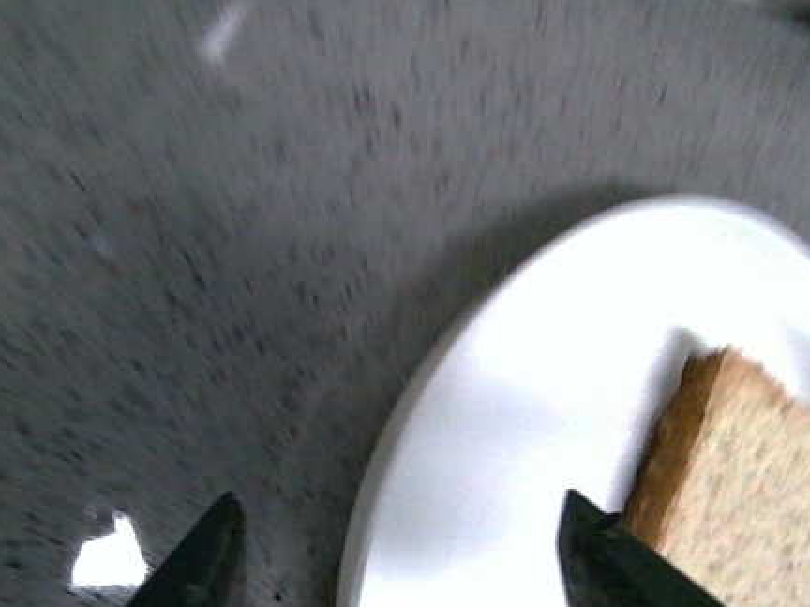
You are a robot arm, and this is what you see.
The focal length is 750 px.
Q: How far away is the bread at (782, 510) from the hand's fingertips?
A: 5.1 in.
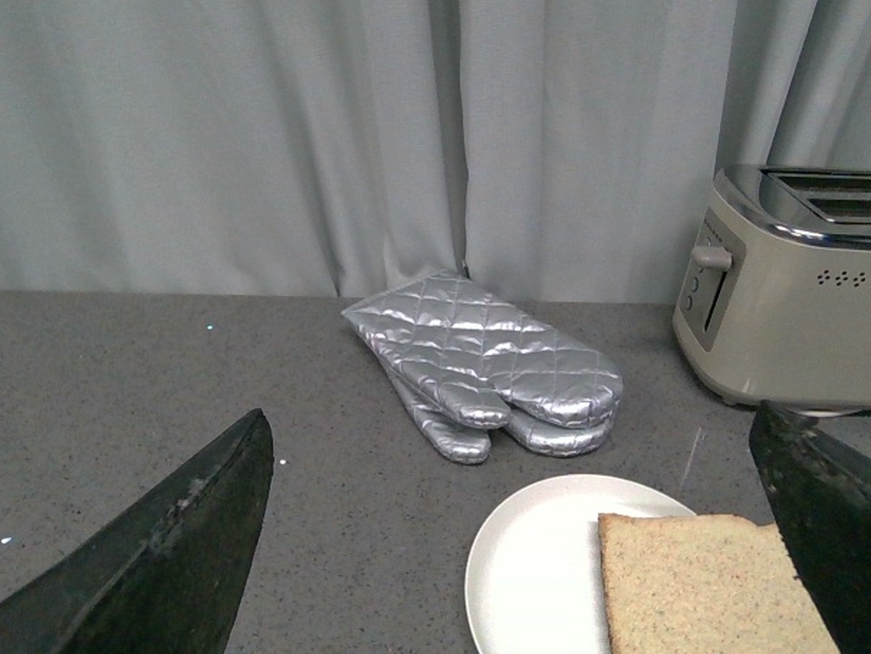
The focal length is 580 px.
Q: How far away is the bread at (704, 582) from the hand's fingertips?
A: 13.4 in.
